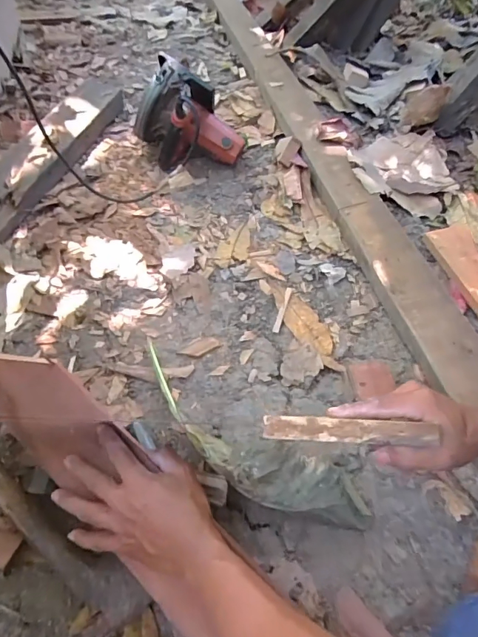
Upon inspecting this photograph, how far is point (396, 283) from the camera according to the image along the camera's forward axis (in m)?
0.733

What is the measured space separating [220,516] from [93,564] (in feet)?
0.507

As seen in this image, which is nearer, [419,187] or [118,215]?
[118,215]

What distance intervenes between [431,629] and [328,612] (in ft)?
0.373

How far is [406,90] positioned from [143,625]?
50.38 inches

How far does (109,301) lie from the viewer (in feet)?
2.386

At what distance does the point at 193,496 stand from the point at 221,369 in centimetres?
26.4

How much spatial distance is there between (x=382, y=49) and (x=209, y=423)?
1345 mm

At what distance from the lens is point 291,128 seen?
1001 millimetres

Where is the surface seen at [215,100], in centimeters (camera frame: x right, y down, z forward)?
(-6.5, -59.5, 112.7)

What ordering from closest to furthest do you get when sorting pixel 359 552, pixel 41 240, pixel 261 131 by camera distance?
pixel 359 552 < pixel 41 240 < pixel 261 131

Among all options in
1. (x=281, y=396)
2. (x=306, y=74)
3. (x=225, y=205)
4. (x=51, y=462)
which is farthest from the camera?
(x=306, y=74)

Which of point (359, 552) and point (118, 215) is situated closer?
point (359, 552)

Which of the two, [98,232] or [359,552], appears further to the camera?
[98,232]

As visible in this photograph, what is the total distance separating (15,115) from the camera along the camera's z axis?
998 mm

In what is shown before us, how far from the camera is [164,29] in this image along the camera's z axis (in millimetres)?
1394

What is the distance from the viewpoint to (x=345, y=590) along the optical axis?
1.754 feet

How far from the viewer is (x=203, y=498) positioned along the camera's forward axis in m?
0.443

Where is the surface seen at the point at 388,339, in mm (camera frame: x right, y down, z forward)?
(249, 32, 739)

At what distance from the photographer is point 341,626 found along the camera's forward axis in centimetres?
50.9

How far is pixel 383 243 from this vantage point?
793mm

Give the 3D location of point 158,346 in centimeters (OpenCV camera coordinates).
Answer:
(-12.9, 4.2, 69.1)

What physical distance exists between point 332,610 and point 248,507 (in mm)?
140
